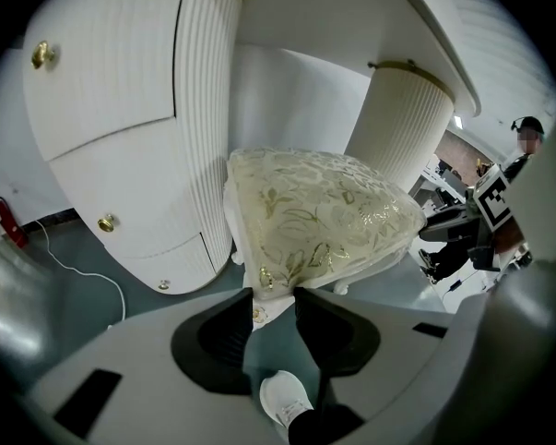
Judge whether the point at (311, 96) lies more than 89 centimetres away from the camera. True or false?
False
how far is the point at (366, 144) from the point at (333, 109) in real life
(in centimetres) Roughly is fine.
Roughly 38 centimetres in a straight line.
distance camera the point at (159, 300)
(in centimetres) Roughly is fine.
That's 31 centimetres.
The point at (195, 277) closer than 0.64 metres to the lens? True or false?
True
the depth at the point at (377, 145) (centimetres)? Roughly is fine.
I'd say 32 centimetres.
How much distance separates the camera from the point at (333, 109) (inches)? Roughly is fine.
It's roughly 22 inches from the lens.
